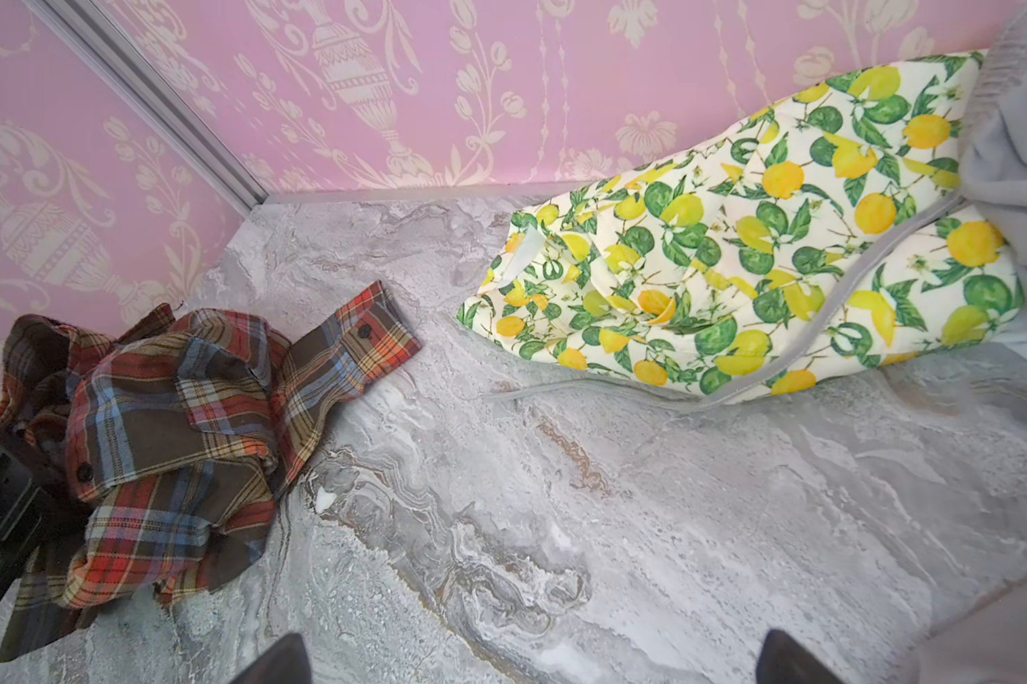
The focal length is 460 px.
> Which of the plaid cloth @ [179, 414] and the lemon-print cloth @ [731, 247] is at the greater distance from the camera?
The plaid cloth
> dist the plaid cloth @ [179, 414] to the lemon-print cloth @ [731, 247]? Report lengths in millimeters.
About 387 mm
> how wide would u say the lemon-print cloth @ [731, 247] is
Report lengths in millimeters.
About 159 mm
